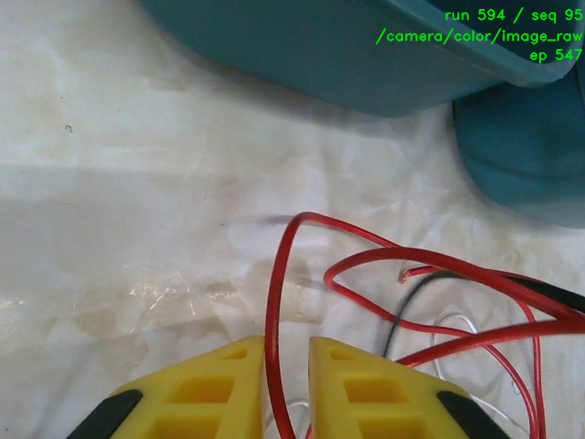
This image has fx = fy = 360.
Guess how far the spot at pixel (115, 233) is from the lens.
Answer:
Around 10.3 centimeters
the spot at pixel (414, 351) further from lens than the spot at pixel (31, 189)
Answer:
Yes
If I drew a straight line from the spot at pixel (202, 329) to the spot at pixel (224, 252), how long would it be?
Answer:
Around 2.5 centimeters
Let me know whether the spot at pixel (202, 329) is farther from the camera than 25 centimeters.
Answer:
No
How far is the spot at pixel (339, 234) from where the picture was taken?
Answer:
Around 14.4 centimeters
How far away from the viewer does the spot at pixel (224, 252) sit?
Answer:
Around 11.9 centimeters
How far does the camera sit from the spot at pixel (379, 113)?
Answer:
Around 14.6 centimeters
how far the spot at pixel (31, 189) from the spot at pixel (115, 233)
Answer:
Around 2.3 centimeters
